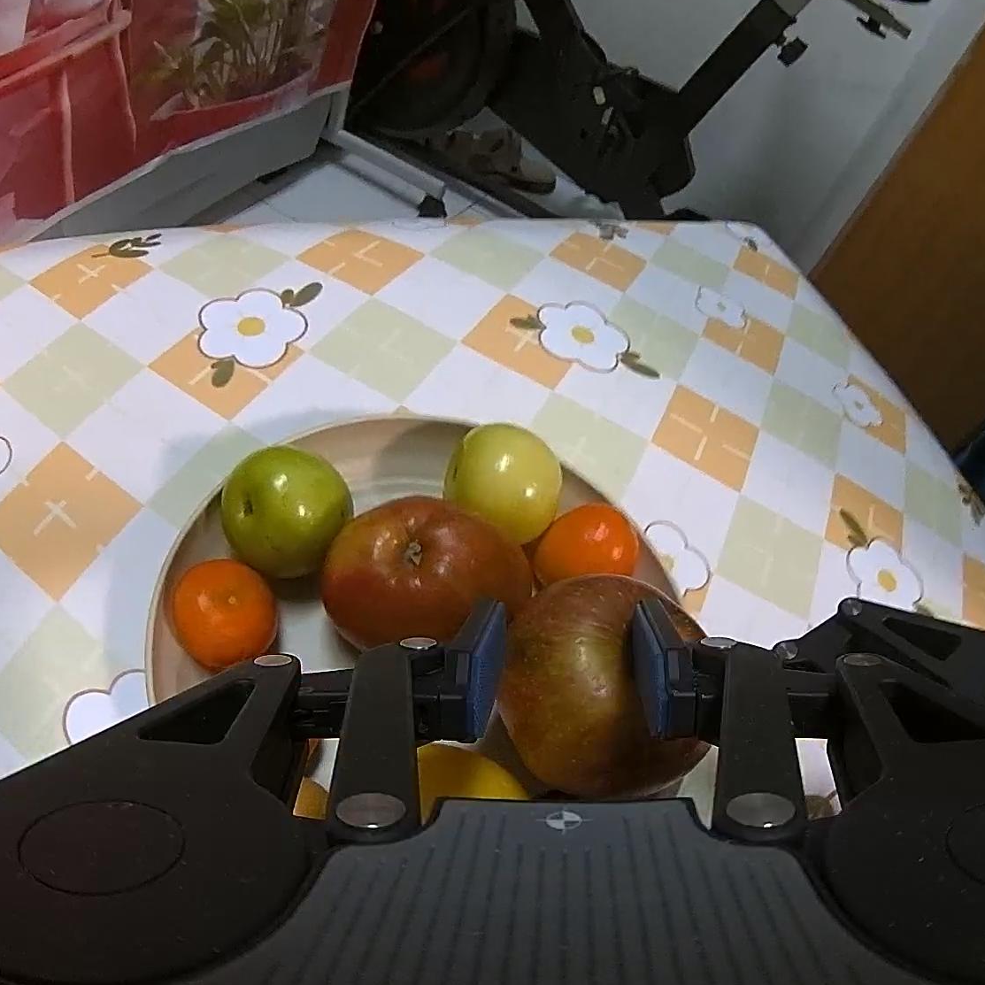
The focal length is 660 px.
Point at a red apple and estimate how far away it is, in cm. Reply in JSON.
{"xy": [409, 565], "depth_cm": 18.8}
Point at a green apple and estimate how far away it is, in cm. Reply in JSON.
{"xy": [286, 502], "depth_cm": 20.0}
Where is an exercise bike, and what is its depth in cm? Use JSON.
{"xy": [448, 50], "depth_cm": 103.0}
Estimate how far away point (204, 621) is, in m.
0.18
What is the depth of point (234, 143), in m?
0.90
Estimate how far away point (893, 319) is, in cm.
75.2
